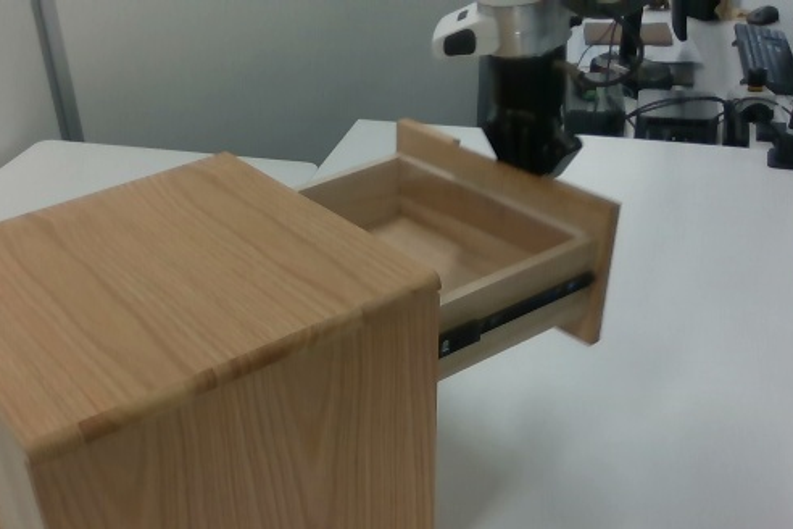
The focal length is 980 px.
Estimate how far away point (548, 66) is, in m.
0.954
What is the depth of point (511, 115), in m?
1.016
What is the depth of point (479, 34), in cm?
93.6
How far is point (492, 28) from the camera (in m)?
0.925
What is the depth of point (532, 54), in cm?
93.9
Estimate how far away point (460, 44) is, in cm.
94.8
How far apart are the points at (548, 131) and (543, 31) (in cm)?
10.2
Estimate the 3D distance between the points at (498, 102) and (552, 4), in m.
0.109
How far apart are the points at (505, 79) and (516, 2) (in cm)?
7.9
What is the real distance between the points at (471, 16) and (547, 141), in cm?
14.6
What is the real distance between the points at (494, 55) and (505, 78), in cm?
3.5
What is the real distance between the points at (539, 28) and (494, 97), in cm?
9.0
